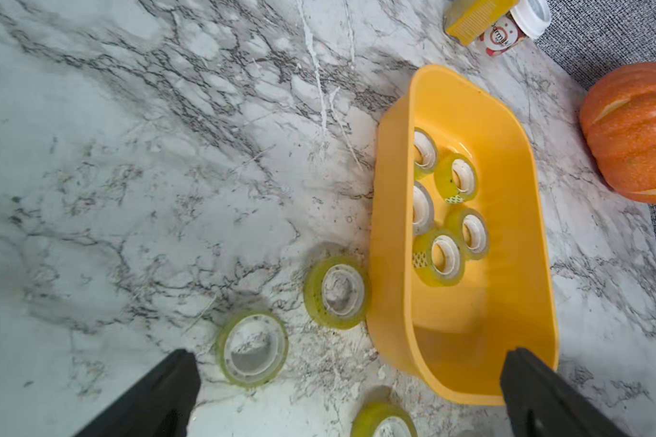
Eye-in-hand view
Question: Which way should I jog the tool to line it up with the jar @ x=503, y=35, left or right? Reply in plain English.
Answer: Relative to my fingers, the jar @ x=503, y=35 is on my right.

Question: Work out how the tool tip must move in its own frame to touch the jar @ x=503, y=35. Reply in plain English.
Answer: Measured from the fingertips in the tool frame, the jar @ x=503, y=35 lies 206 millimetres to the right, 58 millimetres up and 386 millimetres forward.

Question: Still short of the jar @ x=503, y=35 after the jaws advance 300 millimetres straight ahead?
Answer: yes

